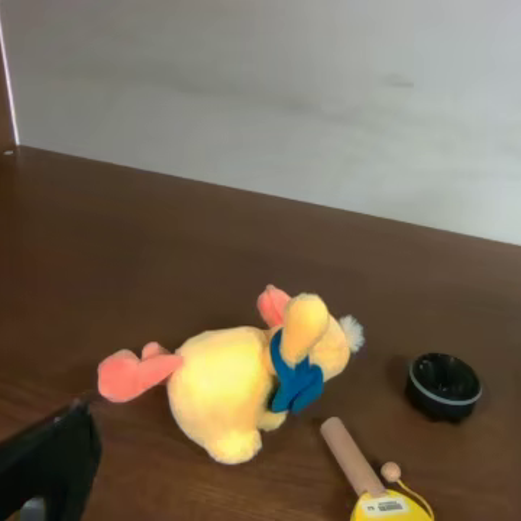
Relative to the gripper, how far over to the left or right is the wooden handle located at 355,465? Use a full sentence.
The lateral move that lines the hand up with the wooden handle located at 355,465 is 0.02 metres right.

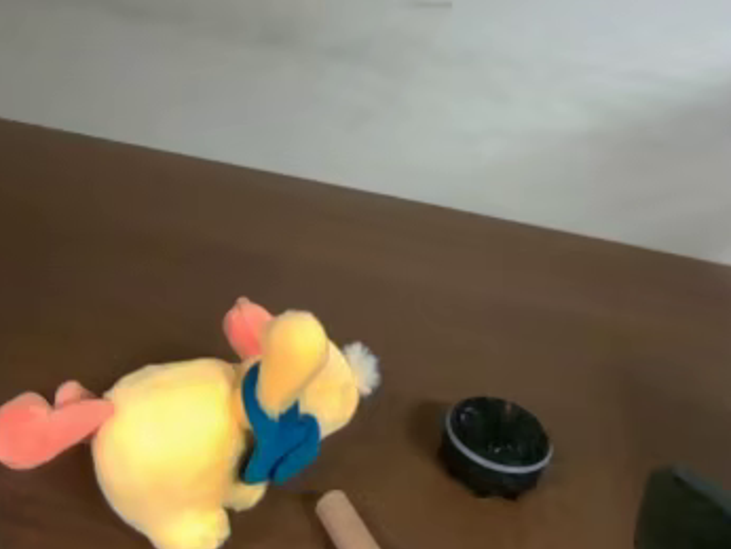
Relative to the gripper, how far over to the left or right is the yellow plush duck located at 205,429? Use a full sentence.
The lateral move that lines the hand up with the yellow plush duck located at 205,429 is 0.04 metres left.

